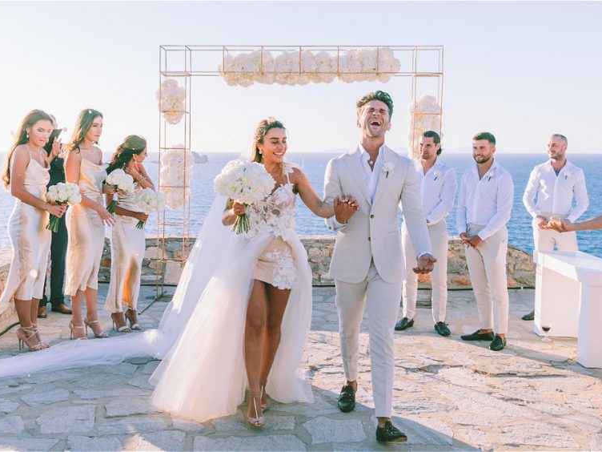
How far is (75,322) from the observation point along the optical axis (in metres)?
6.35

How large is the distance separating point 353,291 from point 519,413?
152 centimetres

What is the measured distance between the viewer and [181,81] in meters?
8.84

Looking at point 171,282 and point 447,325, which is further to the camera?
point 171,282

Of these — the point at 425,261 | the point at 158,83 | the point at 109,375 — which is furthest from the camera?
the point at 158,83

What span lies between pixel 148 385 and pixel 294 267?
5.28 ft

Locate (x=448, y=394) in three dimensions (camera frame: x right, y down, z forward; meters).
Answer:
(1.14, 1.30, 5.02)

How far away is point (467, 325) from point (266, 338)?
3622 millimetres

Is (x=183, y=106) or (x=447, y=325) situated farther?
(x=183, y=106)

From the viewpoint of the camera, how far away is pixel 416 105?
8.72m

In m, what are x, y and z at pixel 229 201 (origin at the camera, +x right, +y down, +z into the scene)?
(-0.50, -0.17, 4.50)

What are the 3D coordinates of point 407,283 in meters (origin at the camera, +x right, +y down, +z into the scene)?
(1.19, 0.64, 7.26)

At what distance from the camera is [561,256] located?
6.80m

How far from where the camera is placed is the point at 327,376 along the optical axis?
543 cm

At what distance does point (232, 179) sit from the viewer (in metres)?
4.17

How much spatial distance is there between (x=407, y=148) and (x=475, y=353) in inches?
140

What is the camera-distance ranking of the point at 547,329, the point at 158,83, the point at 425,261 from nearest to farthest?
the point at 425,261, the point at 547,329, the point at 158,83

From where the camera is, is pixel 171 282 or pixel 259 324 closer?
pixel 259 324

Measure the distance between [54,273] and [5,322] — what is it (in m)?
0.93

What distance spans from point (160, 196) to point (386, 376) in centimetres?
355

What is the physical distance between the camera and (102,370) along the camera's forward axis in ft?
17.9

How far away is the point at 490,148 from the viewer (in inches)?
252

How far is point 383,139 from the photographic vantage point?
177 inches
